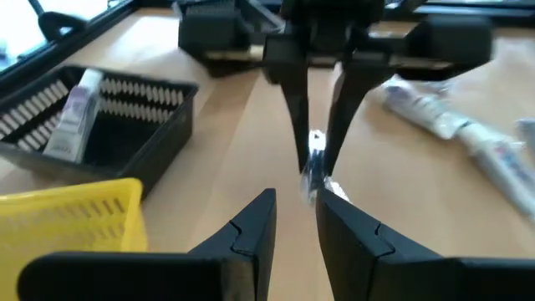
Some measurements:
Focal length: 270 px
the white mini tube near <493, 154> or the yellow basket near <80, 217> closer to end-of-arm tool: The yellow basket
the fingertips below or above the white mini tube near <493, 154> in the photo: Below
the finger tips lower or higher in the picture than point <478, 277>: Higher
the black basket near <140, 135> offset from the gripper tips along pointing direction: 6.6 in
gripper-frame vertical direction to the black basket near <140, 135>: Down
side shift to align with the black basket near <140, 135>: 5.6 in to the left
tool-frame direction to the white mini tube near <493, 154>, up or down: Down
